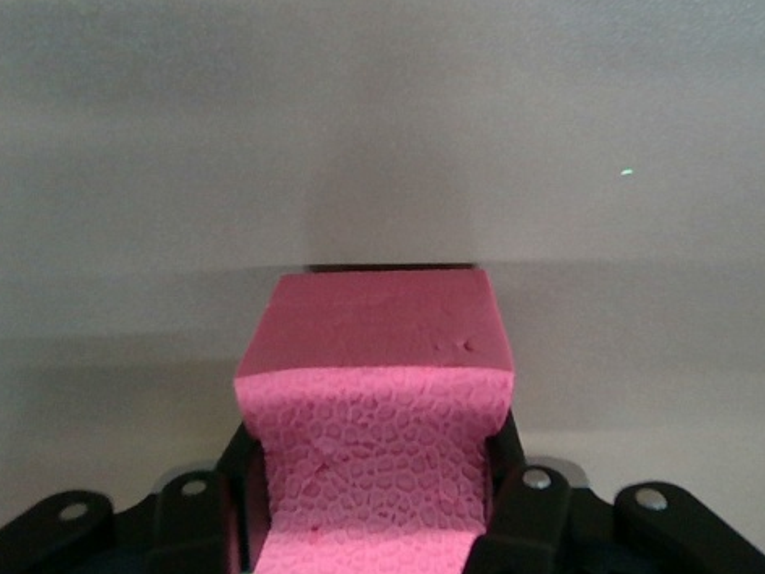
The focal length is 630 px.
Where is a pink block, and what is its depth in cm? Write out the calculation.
Position in the image: (373, 383)
Opposite edges: (252, 432), (501, 423)
Size in pixels = sqrt((501 - 252)^2 + (432 - 423)^2) = 249 px
True size ≈ 5.4 cm
Distance from the camera = focal length * true size / size in pixels = 630 * 5.4 / 249 = 13.7 cm
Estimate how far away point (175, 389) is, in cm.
20.8
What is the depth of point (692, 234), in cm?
18.5
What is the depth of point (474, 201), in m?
0.184
